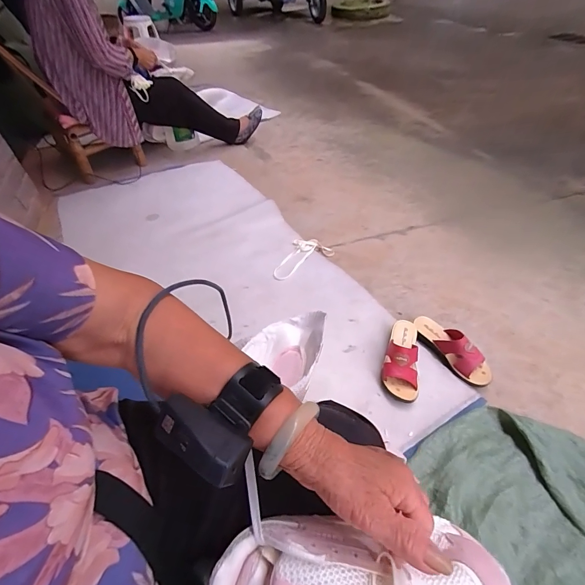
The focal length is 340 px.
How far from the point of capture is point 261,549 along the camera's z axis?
11.04 inches

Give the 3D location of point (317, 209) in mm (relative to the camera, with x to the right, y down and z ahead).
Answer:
(104, -344, 1421)

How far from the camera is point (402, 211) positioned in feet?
4.620

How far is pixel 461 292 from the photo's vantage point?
3.560 ft

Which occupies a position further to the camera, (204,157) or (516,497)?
(204,157)

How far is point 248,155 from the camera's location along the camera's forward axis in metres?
1.783

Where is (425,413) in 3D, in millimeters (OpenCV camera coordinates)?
(309, 281, 793)

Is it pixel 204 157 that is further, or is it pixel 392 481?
pixel 204 157

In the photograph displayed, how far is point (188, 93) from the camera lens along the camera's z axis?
1621mm

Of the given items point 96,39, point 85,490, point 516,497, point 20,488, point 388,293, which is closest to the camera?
point 20,488

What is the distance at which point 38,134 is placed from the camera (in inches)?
67.53

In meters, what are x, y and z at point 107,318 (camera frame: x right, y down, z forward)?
(-0.143, 0.020, 0.264)

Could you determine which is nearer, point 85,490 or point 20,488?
point 20,488

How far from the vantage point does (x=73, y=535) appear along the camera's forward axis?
210mm

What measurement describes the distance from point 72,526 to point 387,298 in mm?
953

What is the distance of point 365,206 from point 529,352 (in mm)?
798

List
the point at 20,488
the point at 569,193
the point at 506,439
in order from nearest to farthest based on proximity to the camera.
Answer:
the point at 20,488 < the point at 506,439 < the point at 569,193

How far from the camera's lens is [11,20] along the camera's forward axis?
4.865 feet

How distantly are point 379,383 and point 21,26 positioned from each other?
2091mm

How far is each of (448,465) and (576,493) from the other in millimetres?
248

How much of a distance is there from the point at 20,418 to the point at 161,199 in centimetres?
152.5

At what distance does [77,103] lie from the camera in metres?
1.332

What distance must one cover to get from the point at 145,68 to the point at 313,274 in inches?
46.19
